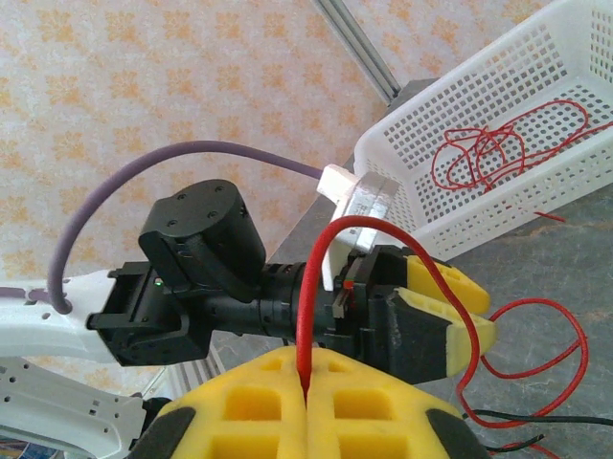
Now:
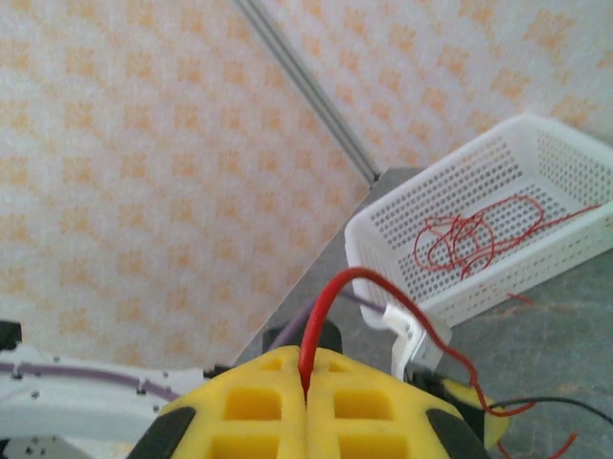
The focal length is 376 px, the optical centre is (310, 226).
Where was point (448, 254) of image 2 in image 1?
[470, 172]
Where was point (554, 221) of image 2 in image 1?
[600, 126]
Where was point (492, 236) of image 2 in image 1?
[523, 149]
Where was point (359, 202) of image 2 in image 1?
[376, 121]
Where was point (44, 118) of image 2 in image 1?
[17, 29]
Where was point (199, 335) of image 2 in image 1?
hidden
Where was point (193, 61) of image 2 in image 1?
out of view
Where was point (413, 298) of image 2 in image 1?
[428, 221]
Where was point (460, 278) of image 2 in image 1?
[482, 197]
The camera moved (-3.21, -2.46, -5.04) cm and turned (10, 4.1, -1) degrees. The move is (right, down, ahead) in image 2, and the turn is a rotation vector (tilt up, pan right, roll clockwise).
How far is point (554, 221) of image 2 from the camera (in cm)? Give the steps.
In image 1: (600, 126)
Lens distortion: small
Corrected for the turn = (600, 126) rotated by (-10, -4.1, 1) degrees = (553, 201)
Shift in y = 201 - 221 = -20 px
Pixels from centre = 201 - 226 = -25 px
Depth = (focal length * move down - pixels from centre * move ahead) / shift = (376 * (-2.46) - (-25) * (-5.04)) / (-20) = (-924.96 - 126) / (-20) = -1050.96 / (-20) = 52.5 cm
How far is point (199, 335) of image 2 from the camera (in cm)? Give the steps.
In image 1: hidden, so can't triangulate
Depth by eye: about 81.7 cm
